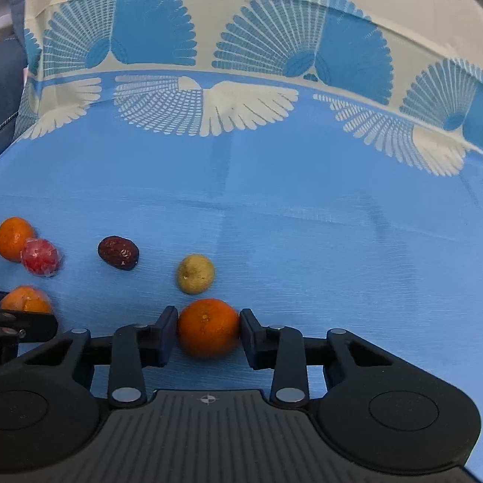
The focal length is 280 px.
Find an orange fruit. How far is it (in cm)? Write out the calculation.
Position in the image: (208, 327)
Endpoints: (208, 298), (208, 357)
Span in the image = 357 − 298 = 59 px
Actual span ≈ 3.0 cm
Distance from the camera = focal length × actual span ÷ span in the image = 280 × 3.0 ÷ 59 = 14.2 cm
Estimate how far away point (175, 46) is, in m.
0.323
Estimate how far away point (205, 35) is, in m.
0.309
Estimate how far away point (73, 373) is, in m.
0.062
